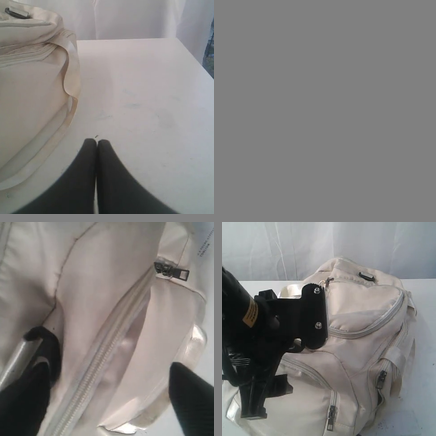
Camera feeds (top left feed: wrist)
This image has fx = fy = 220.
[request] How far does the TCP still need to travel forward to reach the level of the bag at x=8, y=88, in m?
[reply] approximately 0.134 meters
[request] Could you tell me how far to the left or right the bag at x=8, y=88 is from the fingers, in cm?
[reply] left: 9.6 centimeters
